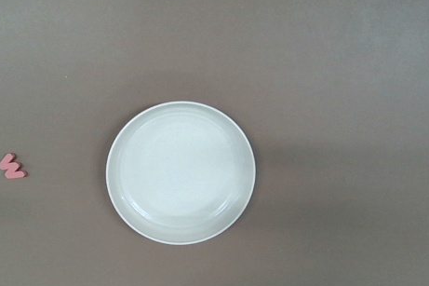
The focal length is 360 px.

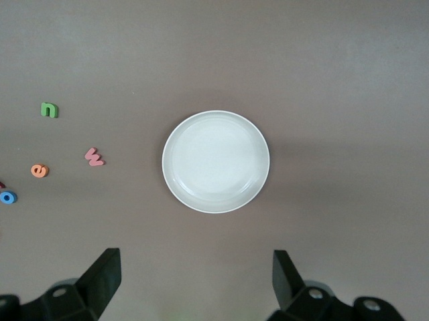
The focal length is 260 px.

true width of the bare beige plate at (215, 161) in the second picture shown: 199 mm
